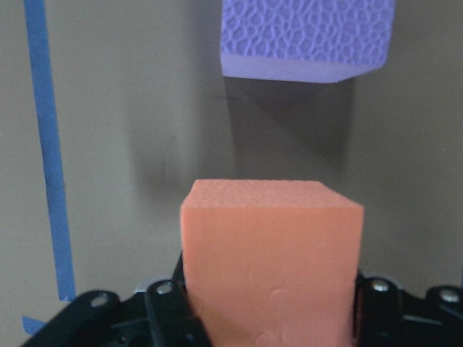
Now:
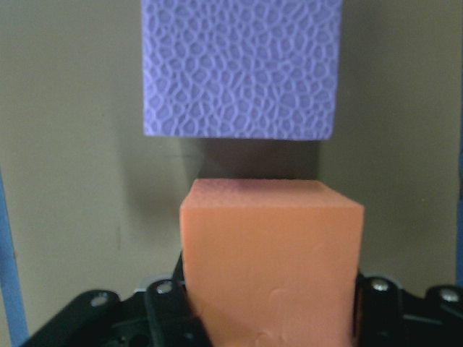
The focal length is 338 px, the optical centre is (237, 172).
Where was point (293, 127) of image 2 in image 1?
[352, 53]
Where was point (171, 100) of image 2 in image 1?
[247, 22]
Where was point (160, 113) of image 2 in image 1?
[235, 33]
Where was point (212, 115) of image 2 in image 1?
[282, 38]
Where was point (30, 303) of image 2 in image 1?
[76, 233]
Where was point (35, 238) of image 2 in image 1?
[84, 170]
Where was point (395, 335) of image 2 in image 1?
on the gripper
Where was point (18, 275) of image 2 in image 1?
[66, 205]
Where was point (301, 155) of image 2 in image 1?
[335, 102]
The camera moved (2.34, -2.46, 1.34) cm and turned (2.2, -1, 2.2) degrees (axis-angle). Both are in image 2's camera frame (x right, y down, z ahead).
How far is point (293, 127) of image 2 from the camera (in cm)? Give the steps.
Match in image 1: (352, 53)
Lens distortion: small
Corrected for the turn = (352, 53) rotated by (-2.2, 1, -2.2) degrees = (353, 62)
Parallax in y = 62 - 127 = -65 px
Pixels from centre = 62 - 172 = -110 px
Depth = (focal length * move down - pixels from centre * move ahead) / parallax = (338 * (-2.46) - (-110) * 1.34) / (-65) = (-831.48 - (-147.4)) / (-65) = -684.08 / (-65) = 10.5 cm
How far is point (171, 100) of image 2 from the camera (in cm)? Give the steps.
Match in image 1: (247, 22)
Lens distortion: small
Corrected for the turn = (247, 22) rotated by (-2.2, 1, -2.2) degrees = (247, 37)
Parallax in x = 247 - 171 = 76 px
Pixels from centre = 247 - 237 = 10 px
Depth = (focal length * move right - pixels from centre * move ahead) / parallax = (338 * 2.34 - 10 * 1.34) / 76 = (790.92 - 13.4) / 76 = 777.52 / 76 = 10.2 cm
